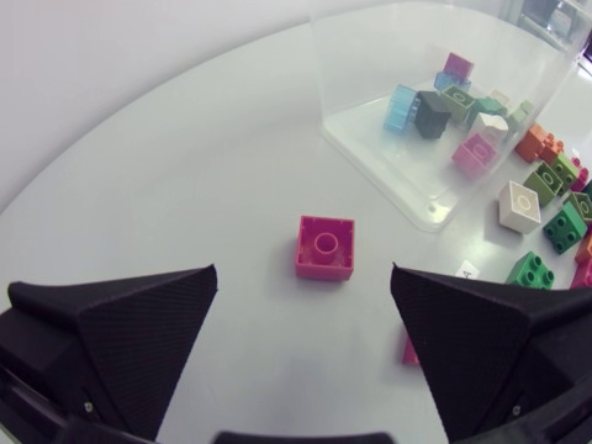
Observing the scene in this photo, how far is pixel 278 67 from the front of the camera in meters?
0.294

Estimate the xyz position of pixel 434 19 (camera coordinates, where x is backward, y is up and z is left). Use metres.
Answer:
(-0.215, 0.216, -0.150)

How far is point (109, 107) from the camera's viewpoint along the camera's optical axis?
269 mm

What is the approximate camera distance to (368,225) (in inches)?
7.29

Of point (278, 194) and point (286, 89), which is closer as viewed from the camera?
point (278, 194)

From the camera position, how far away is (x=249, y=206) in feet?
0.642

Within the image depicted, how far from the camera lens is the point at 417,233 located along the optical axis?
18.0 centimetres

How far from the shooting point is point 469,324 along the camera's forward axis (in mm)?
55

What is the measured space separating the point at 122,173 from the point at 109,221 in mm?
51

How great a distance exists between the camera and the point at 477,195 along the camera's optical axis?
0.635 ft

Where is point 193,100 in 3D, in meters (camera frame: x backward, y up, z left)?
(-0.266, 0.129, 0.112)

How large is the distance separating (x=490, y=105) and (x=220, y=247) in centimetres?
27.5

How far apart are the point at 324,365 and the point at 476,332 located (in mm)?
108

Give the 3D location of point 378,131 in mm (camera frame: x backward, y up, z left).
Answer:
(-231, 80, -73)

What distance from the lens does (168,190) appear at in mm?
205

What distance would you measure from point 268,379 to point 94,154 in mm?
269

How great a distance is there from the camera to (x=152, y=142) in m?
0.235

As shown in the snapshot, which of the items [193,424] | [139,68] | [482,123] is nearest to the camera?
[193,424]

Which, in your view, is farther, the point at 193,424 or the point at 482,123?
the point at 482,123

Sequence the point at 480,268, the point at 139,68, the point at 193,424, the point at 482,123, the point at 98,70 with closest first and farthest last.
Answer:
the point at 193,424 < the point at 480,268 < the point at 482,123 < the point at 98,70 < the point at 139,68

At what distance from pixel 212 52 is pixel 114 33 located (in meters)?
0.147

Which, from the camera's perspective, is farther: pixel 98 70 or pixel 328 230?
pixel 98 70

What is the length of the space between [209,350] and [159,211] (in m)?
0.110
